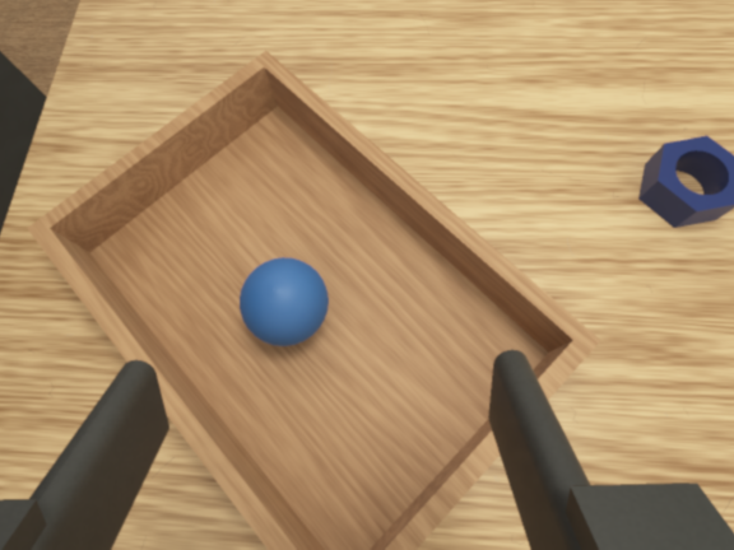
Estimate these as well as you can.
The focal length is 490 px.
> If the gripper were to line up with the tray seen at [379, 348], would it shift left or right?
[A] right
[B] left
A
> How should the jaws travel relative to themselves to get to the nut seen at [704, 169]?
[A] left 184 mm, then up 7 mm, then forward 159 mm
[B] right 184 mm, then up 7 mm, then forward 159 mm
B
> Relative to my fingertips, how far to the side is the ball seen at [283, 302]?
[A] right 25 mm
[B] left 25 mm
B
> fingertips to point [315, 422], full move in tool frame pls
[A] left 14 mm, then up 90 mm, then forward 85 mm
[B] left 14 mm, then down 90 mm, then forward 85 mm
B
